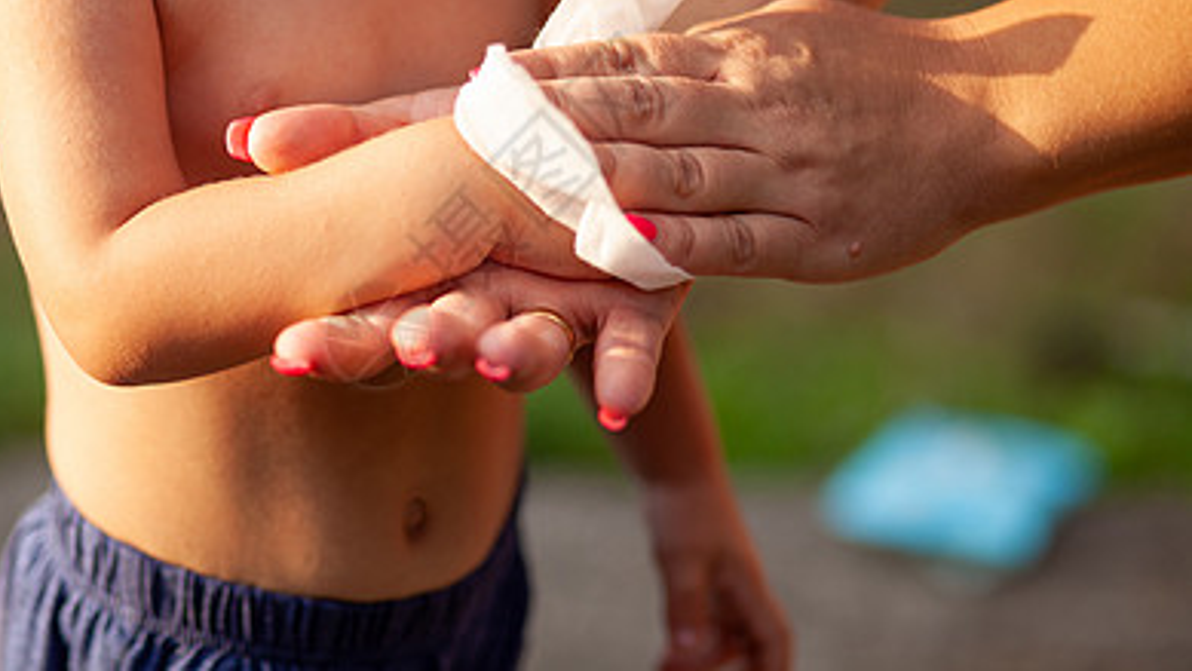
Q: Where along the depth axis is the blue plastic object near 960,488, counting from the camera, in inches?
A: The camera is 60.1 in from the blue plastic object near 960,488.
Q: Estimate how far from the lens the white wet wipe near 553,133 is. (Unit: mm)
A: Looks like 733 mm.
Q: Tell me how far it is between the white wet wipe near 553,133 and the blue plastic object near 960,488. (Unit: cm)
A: Looks like 87.0 cm.
